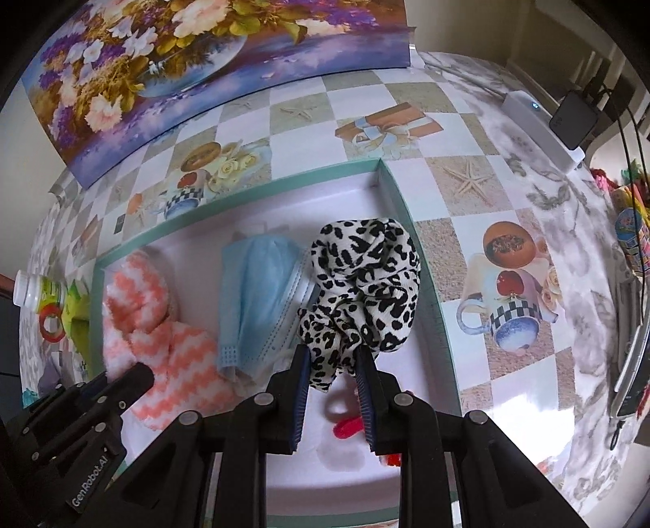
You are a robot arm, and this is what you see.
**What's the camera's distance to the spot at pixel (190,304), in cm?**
approximately 17.7 cm

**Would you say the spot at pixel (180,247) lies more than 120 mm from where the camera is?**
yes

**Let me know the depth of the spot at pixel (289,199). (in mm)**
approximately 180 mm

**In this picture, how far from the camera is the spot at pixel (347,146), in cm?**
approximately 19.5 cm

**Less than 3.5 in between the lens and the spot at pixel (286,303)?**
no

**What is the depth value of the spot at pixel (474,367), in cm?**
approximately 14.2 cm

